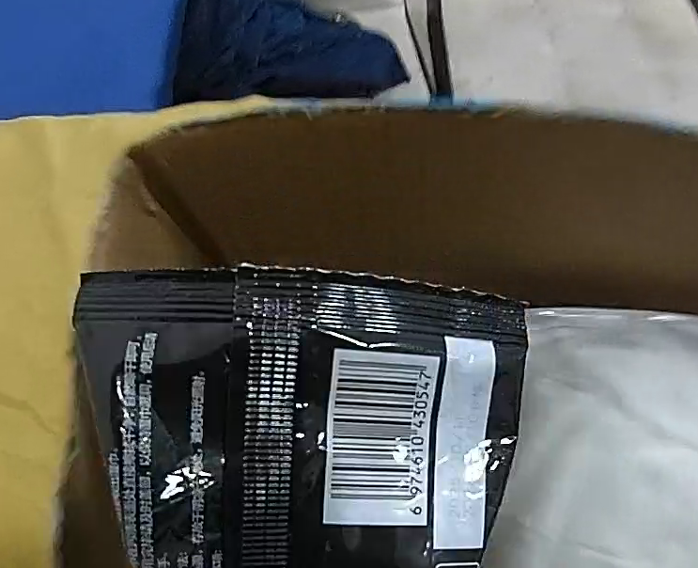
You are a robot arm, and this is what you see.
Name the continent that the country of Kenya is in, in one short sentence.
Kenya is in Africa.
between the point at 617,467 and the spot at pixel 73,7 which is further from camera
The spot at pixel 73,7
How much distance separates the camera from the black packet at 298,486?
3.3 in
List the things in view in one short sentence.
There is a black packet, a cardboard box, a pale smooth item, dark blue fabric, and yellow, blue and whitish surfaces.
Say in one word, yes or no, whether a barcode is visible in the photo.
Yes
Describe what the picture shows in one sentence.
A shiny black packet with printed text and a barcode sits in an open cardboard box, next to something pale and smooth, with blue and whitish material behind the box.
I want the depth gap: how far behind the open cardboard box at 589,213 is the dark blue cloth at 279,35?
19.3 in
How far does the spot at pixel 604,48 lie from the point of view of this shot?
26.5 in
